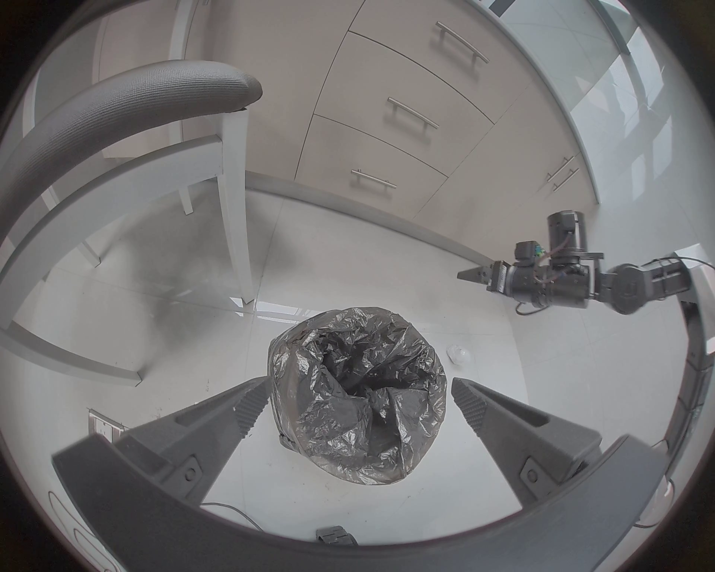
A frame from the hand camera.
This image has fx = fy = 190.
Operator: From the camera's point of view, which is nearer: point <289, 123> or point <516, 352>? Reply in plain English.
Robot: Pretty sure it's point <289, 123>.
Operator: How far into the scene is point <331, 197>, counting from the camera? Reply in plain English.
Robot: The camera is 26.5 in from point <331, 197>.
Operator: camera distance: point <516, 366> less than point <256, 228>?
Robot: No.
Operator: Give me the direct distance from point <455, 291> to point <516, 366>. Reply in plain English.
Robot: Close to 22.5 in.
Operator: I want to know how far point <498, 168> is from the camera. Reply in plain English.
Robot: Roughly 19.2 in.
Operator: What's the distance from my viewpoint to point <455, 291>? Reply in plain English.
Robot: Its depth is about 32.7 in.
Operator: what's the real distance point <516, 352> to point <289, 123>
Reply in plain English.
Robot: 56.0 in
